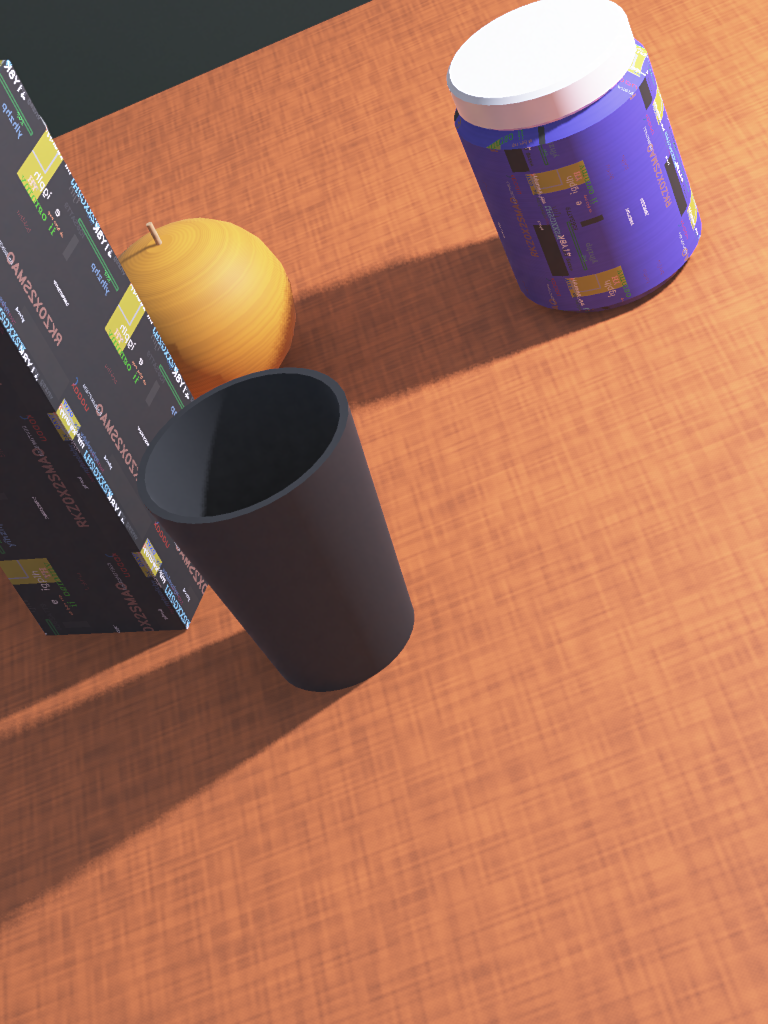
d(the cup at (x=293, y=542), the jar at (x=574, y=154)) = 0.21 m
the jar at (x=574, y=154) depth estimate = 0.78 m
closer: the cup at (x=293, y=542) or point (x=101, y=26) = the cup at (x=293, y=542)
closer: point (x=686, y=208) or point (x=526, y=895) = point (x=526, y=895)
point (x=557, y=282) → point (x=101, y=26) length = 0.69 m
